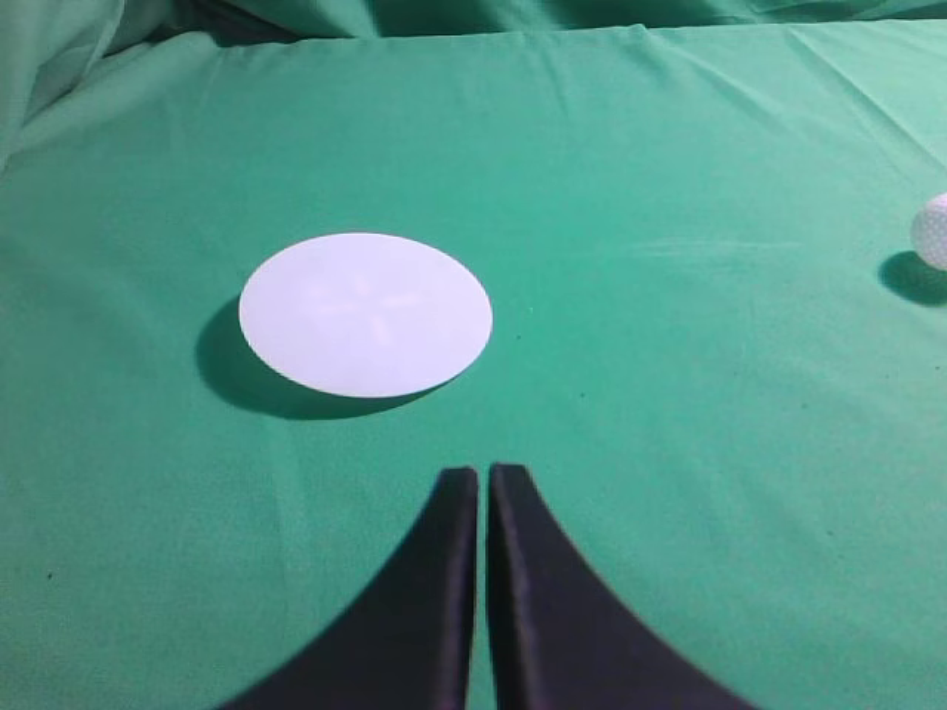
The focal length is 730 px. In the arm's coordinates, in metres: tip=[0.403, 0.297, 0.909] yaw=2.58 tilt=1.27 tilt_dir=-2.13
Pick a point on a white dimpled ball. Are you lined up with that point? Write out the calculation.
White dimpled ball: pixel (922, 235)
Spot straight below the gripper: below the image
Offset right in the image: about 0.218 m
Offset up in the image: about 0.243 m
Image right, in the arm's axes = (cos(yaw), sin(yaw)) = (cos(2.58), sin(2.58)) = (-0.846, 0.533)
Image up, in the arm's axes = (-sin(yaw), cos(yaw)) = (-0.533, -0.846)
Move = offset right * image right + offset up * image up = 0.218 * (-0.846, 0.533) + 0.243 * (-0.533, -0.846) = (-0.314, -0.089) m
New position = tip + move = (0.403, 0.297) + (-0.314, -0.089) = (0.089, 0.208) m
Length of the move = sqrt((-0.314)^2 + (-0.089)^2) = 0.326 m
Lined up (within 0.02 m)? 0.326 >= 0.02, so no
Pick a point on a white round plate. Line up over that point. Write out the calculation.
White round plate: pixel (357, 314)
Spot straight below the gripper: below the image
Offset right in the image: about -0.059 m
Offset up in the image: about 0.198 m
Image right, in the arm's axes = (cos(yaw), sin(yaw)) = (cos(2.58), sin(2.58)) = (-0.846, 0.533)
Image up, in the arm's axes = (-sin(yaw), cos(yaw)) = (-0.533, -0.846)
Move = offset right * image right + offset up * image up = -0.059 * (-0.846, 0.533) + 0.198 * (-0.533, -0.846) = (-0.056, -0.199) m
New position = tip + move = (0.403, 0.297) + (-0.056, -0.199) = (0.347, 0.098) m
Length of the move = sqrt((-0.056)^2 + (-0.199)^2) = 0.207 m
Lined up before the move (within 0.02 m)? 0.207 >= 0.02, so no
